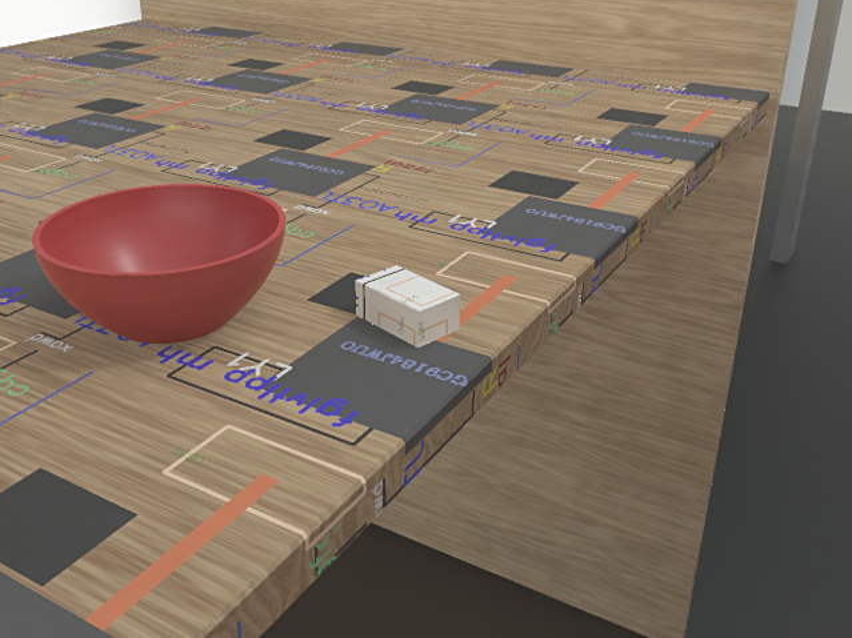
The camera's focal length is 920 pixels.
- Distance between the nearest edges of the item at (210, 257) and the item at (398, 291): 5 centimetres
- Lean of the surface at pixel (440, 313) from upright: 0 degrees
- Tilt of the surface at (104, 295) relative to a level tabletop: 73 degrees
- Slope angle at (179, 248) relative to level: 53 degrees
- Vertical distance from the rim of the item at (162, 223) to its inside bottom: 6 centimetres
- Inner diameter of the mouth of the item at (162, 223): 14 centimetres
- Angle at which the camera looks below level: 27 degrees
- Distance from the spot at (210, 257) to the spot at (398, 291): 14 centimetres
